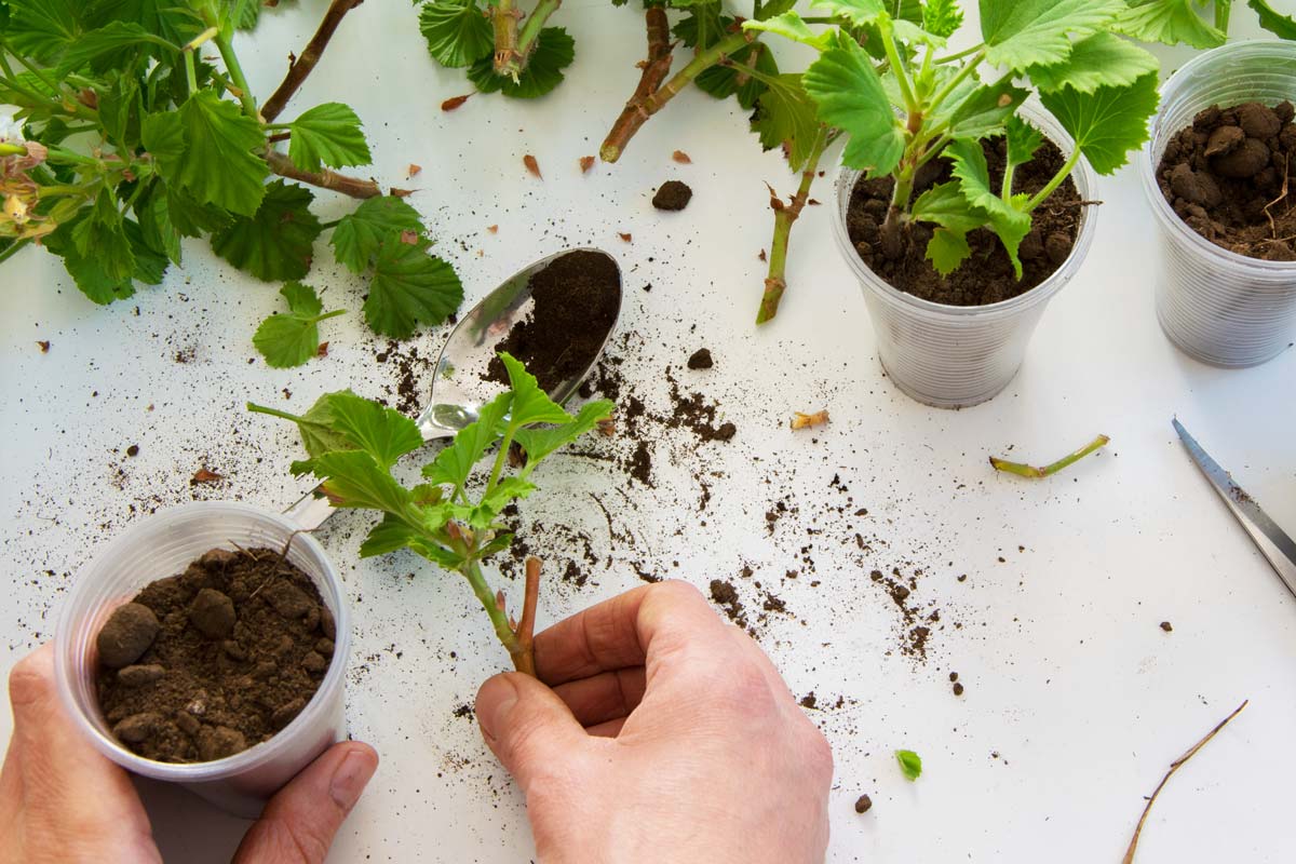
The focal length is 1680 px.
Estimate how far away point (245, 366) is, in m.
0.502
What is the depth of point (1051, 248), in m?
0.438
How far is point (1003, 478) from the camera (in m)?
0.481
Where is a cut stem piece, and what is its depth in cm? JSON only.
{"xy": [1050, 467], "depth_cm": 47.8}
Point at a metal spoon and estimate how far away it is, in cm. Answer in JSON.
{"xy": [471, 358], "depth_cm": 48.9}
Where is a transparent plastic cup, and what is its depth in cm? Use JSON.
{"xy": [171, 558], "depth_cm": 44.2}
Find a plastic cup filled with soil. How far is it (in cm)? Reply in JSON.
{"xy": [207, 651], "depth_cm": 42.3}
